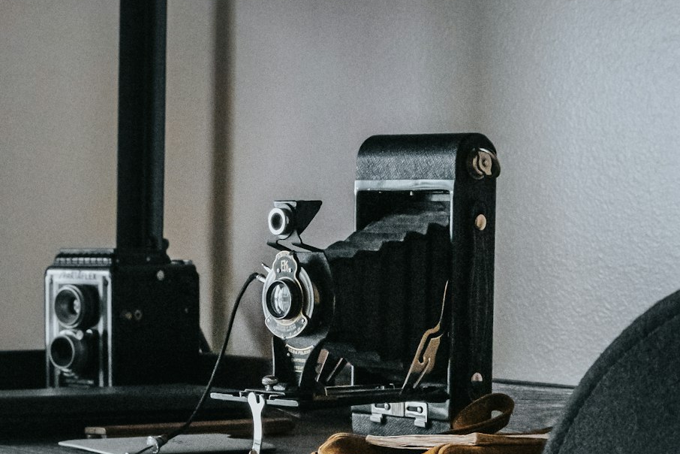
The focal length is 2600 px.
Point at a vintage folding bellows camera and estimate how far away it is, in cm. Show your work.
Pixel: (390, 288)
Edges: (355, 428), (451, 134)
Apparent size = √((451 − 355)² + (428 − 134)²) = 309 px
Physical size ≈ 20.5 cm
Depth = focal length × physical size / apparent size = 2600 × 20.5 / 309 = 172.5 cm
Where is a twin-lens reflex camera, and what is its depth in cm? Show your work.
Pixel: (121, 319)
Edges: (45, 315), (198, 323)
Apparent size = √((198 − 45)² + (323 − 315)²) = 153 px
Physical size ≈ 11.9 cm
Depth = focal length × physical size / apparent size = 2600 × 11.9 / 153 = 202.2 cm
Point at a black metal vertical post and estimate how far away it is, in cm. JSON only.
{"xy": [139, 236], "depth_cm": 226.9}
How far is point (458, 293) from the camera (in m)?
1.735
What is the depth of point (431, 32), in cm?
207.5
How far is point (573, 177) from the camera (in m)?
1.944
